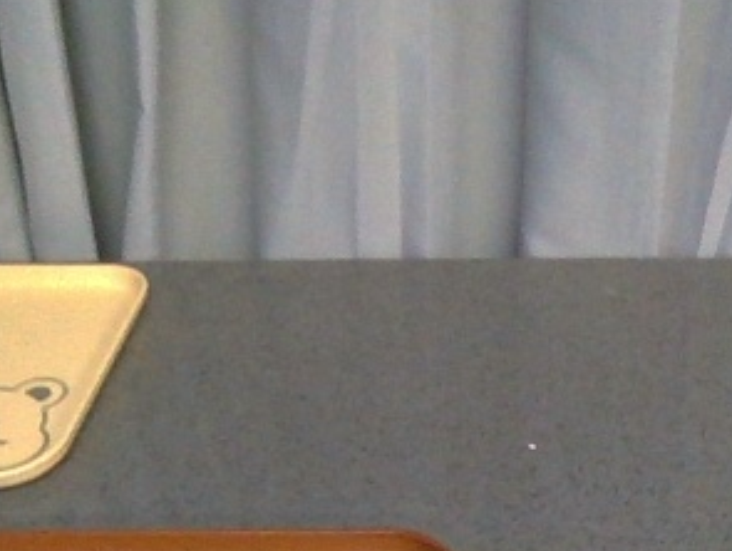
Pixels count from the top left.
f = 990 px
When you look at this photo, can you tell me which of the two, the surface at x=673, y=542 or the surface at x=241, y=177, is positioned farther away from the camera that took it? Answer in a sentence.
It would be the surface at x=241, y=177.
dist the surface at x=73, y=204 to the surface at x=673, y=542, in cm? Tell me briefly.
Somewhere around 46.4 cm.
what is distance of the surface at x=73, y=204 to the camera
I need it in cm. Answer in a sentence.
I'd estimate 70.0 cm.
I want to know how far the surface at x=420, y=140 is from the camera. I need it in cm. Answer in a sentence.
The depth is 67.1 cm.
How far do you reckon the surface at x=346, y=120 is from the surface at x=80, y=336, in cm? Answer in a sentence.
I get 21.8 cm.
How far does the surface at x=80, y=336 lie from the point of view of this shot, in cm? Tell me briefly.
Approximately 62.4 cm.
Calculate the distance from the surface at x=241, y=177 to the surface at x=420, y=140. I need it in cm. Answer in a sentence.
I get 12.7 cm.
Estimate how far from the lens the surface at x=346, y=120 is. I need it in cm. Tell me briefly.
Depth: 65.3 cm.
